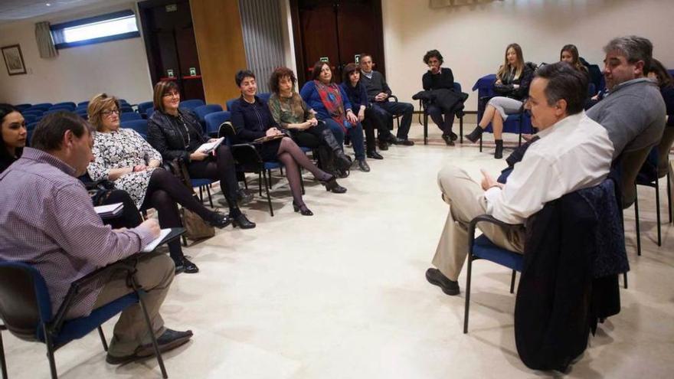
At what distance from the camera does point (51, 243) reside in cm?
159

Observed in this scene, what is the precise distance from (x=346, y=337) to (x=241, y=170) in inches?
88.5

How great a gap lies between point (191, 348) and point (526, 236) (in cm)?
158

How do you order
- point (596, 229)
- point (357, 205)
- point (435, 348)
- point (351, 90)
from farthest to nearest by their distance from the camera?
1. point (351, 90)
2. point (357, 205)
3. point (435, 348)
4. point (596, 229)

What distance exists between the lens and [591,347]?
6.36ft

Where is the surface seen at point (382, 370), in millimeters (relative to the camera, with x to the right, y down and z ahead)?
(189, 753, 1905)

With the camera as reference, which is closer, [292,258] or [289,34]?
[292,258]

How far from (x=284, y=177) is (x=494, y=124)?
2380mm

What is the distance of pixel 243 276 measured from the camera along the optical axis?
2.87 meters

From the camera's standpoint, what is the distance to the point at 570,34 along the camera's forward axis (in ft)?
20.3

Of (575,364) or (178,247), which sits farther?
(178,247)

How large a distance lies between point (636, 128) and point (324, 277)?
1.82 meters

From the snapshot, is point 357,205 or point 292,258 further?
point 357,205

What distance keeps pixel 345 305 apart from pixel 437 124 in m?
4.01

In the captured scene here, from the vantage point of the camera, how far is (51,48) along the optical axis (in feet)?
37.3

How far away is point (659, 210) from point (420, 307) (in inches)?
72.4

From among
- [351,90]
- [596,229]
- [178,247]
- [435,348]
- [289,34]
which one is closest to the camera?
[596,229]

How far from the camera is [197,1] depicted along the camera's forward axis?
7340mm

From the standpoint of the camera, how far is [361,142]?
509cm

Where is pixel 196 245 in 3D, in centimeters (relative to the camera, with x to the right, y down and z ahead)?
(-105, 42, 342)

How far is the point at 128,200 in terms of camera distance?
8.50ft

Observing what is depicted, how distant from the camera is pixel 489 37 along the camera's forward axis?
6758mm

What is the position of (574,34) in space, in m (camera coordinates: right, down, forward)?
(3.19, -2.09, 6.18)
